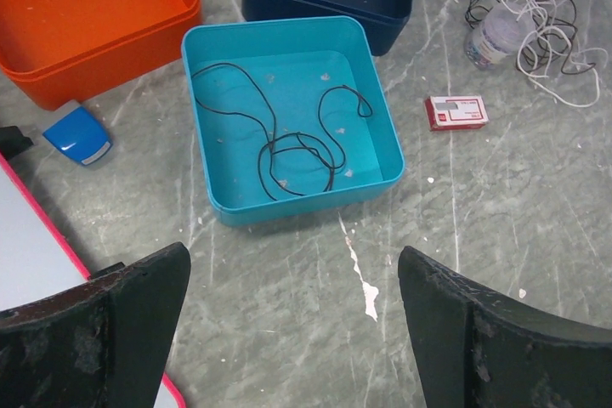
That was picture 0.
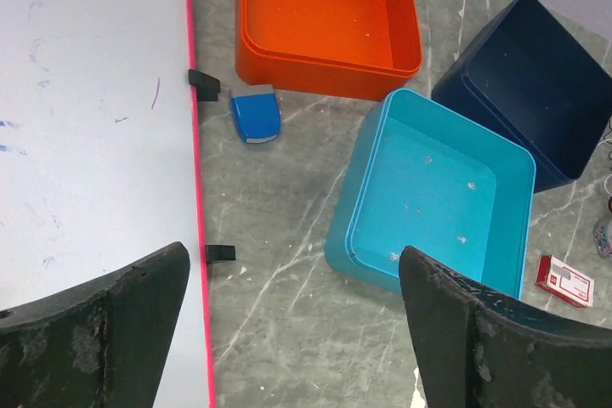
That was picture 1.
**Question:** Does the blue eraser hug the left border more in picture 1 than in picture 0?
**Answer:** no

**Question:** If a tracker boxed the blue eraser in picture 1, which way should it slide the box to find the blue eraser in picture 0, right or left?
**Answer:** left

